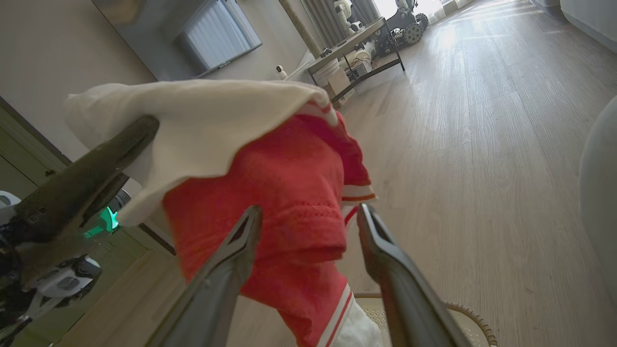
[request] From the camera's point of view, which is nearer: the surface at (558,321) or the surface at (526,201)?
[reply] surface at (558,321)
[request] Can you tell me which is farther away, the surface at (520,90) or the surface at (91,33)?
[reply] surface at (91,33)
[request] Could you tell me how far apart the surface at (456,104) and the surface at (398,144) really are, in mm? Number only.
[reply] 319
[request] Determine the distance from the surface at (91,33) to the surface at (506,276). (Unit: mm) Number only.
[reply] 2277
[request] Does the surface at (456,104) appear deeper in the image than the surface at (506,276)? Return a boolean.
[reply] True
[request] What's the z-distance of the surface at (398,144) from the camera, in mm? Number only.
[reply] 1125
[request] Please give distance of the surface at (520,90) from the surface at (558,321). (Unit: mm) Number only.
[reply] 876
